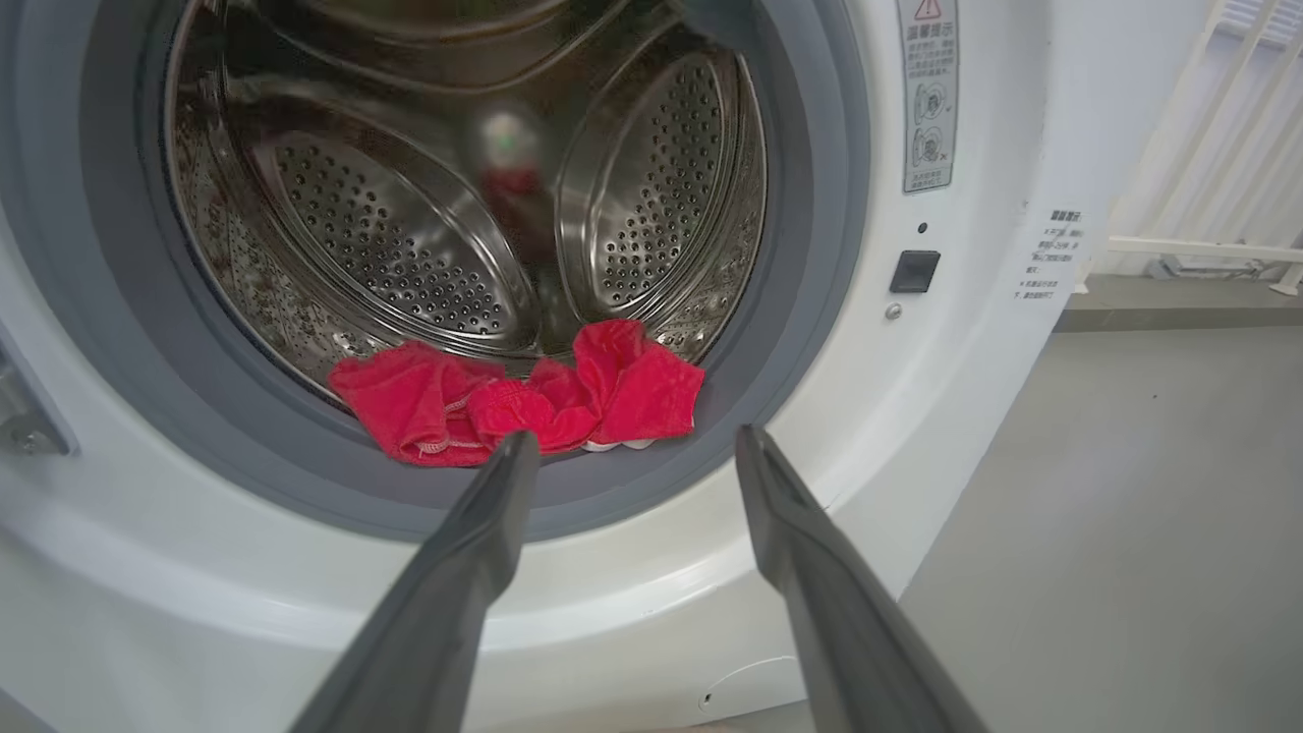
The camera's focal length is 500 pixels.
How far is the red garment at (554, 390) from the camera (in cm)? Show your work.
Real span ≈ 22.2 cm
Edge pixels: (355, 412), (704, 375)
Span in the image = sqrt((704 - 355)^2 + (412 - 375)^2) = 351 px
Depth = focal length * real span / span in the image = 500 * 22.2 / 351 = 31.6 cm
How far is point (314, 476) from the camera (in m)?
0.288
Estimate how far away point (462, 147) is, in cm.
49.0
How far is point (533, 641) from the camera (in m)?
0.379
